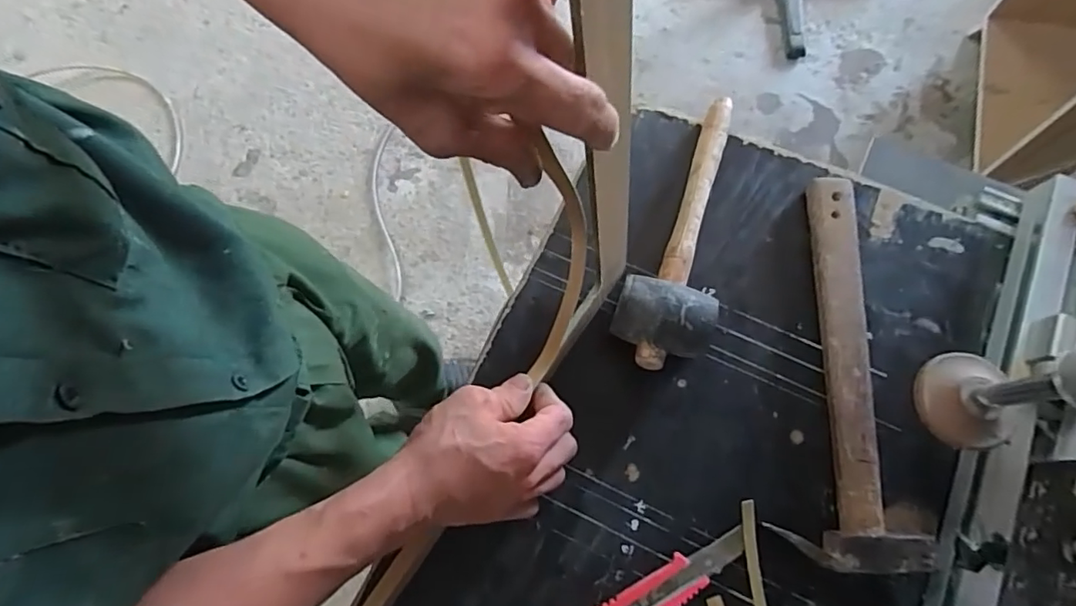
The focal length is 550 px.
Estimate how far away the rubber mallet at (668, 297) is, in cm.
49.7
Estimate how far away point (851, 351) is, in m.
0.454
